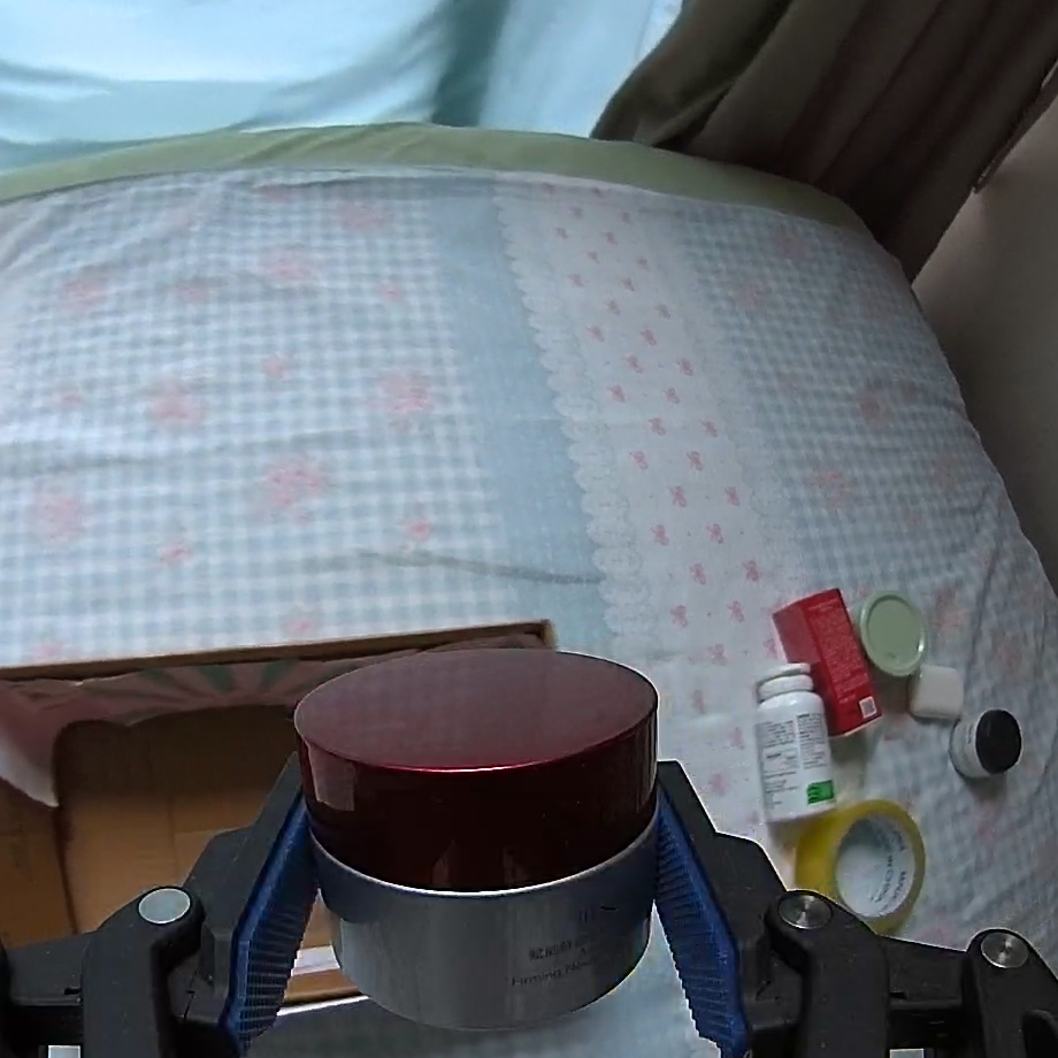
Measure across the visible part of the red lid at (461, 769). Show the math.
True size ≈ 5.0 cm
Edges: (303, 776), (654, 762)
Size in pixels = √((654 - 303)² + (776 - 762)²) = 351 px
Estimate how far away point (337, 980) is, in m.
0.292
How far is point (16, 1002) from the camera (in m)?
0.061
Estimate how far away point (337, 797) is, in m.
0.093
